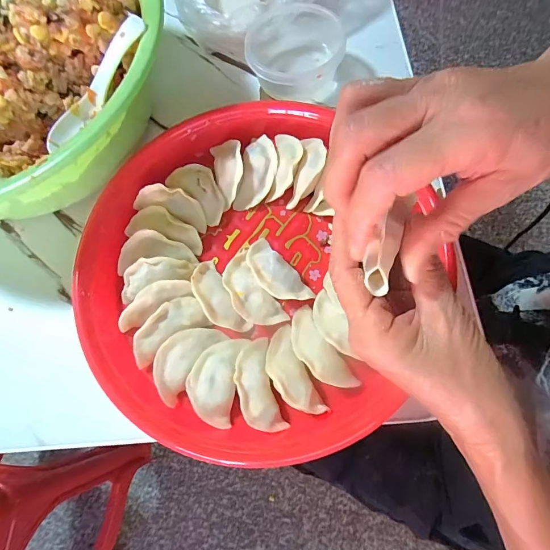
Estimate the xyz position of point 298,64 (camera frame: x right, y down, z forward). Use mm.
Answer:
(26, -239, 393)

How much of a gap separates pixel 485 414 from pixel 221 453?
0.577 feet

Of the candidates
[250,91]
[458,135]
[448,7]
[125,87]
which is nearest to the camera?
[458,135]

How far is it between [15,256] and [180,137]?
206 mm

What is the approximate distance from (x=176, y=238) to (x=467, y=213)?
9.57 inches

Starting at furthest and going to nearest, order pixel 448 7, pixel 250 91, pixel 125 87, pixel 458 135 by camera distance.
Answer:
pixel 448 7 → pixel 250 91 → pixel 125 87 → pixel 458 135

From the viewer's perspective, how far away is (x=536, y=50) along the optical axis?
3.653ft

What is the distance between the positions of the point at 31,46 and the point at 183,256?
0.694 ft

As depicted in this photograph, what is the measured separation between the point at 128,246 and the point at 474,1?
4.676 feet

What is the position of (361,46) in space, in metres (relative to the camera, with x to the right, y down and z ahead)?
(0.098, -0.259, 0.393)

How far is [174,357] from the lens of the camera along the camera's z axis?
0.28m

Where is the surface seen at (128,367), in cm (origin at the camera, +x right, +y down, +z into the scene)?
(-12.8, 8.0, 30.0)

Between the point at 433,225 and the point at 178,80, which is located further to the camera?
the point at 178,80

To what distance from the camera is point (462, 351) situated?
0.579 feet

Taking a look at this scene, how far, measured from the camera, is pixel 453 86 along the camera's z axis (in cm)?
14.3

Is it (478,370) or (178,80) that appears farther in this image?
(178,80)

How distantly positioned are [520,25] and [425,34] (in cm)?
28.5

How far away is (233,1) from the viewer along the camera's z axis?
39.8 centimetres

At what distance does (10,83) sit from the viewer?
0.29m

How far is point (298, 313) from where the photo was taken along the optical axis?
29.6 centimetres

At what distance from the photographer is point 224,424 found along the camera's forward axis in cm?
27.7

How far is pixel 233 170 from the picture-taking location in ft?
1.08

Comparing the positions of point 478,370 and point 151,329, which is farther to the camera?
point 151,329
